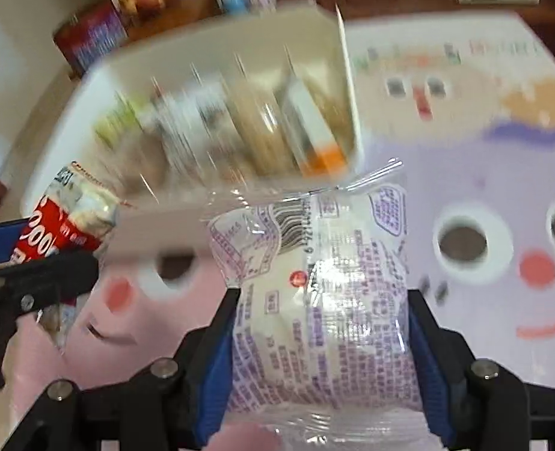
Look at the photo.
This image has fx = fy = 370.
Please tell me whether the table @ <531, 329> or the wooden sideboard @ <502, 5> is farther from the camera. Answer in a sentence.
In this photo, of the table @ <531, 329> and the wooden sideboard @ <502, 5>, the more distant one is the wooden sideboard.

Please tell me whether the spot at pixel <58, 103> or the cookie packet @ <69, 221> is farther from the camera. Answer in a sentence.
In this photo, of the spot at pixel <58, 103> and the cookie packet @ <69, 221>, the more distant one is the spot at pixel <58, 103>.

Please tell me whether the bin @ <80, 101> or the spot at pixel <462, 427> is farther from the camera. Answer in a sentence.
In this photo, of the bin @ <80, 101> and the spot at pixel <462, 427>, the more distant one is the bin @ <80, 101>.

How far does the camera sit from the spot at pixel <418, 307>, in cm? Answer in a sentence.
Measured from the camera, the spot at pixel <418, 307> is 9.4cm away.

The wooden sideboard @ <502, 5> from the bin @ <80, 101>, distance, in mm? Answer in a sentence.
Measured point to point, the wooden sideboard @ <502, 5> and the bin @ <80, 101> are 1226mm apart.

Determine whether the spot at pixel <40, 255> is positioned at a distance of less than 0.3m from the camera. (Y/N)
Y

